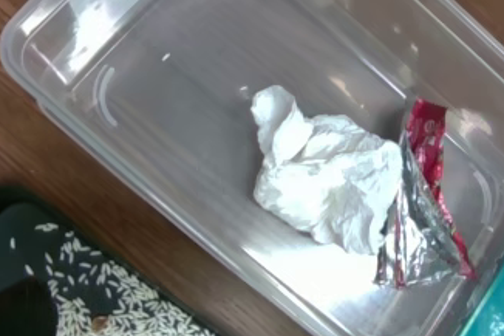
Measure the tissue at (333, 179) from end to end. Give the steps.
Real span ~ 8.9 cm
Opposite edges: (261, 147), (389, 205)
Span in pixels = sqrt((389 - 261)**2 + (205 - 147)**2) = 141 px
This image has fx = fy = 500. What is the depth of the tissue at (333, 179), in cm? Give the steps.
Depth = focal length * real span / span in pixels = 500 * 8.9 / 141 = 31.6 cm
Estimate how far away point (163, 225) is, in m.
0.325
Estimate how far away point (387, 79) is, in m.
0.376
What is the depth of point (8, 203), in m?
0.302
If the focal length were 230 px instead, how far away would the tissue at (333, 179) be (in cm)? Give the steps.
Depth = focal length * real span / span in pixels = 230 * 8.9 / 141 = 14.5 cm
